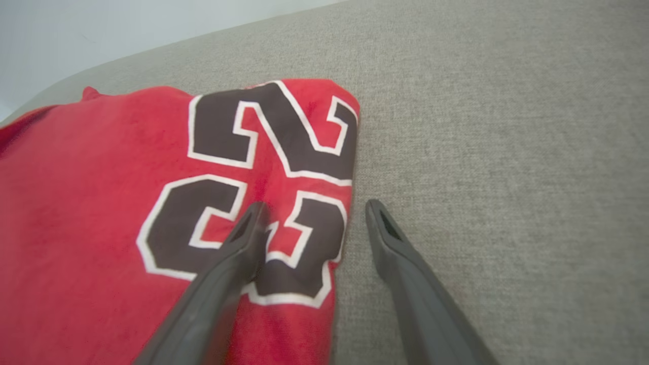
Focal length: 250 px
The camera sees the spot at pixel (491, 12) at a depth of 161mm.
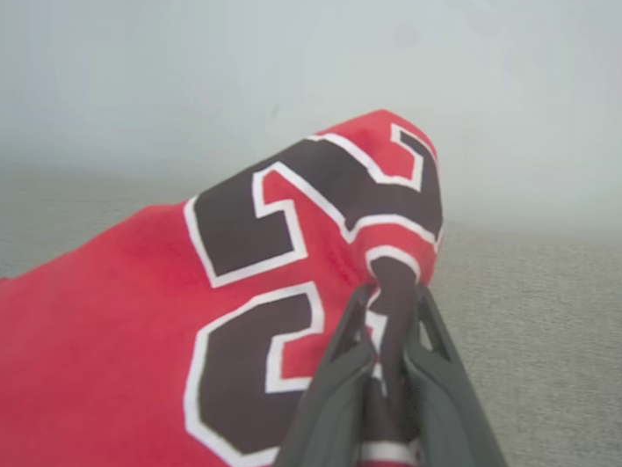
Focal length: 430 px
The camera sees the spot at pixel (534, 425) at a depth of 153mm.
